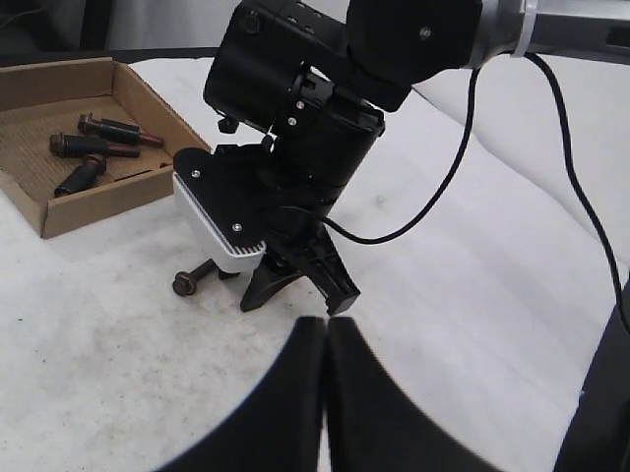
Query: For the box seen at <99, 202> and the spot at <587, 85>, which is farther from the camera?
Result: spot at <587, 85>
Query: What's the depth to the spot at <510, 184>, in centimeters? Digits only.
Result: 77
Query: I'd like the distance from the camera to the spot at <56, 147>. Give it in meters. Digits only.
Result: 0.42
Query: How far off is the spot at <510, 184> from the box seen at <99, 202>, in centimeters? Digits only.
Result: 61
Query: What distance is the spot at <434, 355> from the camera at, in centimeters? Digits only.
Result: 45
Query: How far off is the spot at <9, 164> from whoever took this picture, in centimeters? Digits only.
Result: 40
